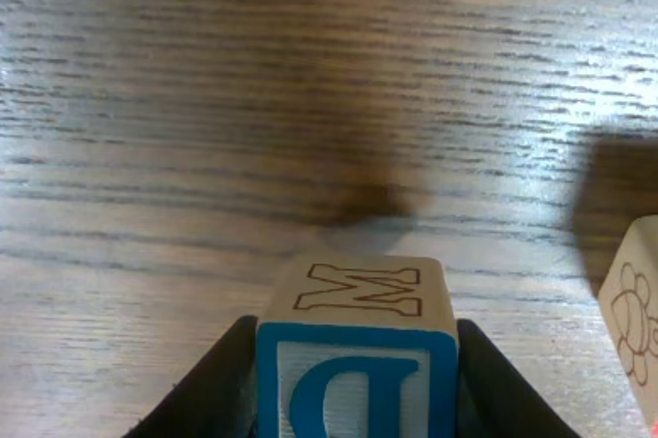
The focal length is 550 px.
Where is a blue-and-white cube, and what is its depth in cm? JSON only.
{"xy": [359, 332], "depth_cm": 7.8}
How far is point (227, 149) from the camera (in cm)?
9.8
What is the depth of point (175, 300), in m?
0.126
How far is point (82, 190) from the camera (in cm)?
10.4
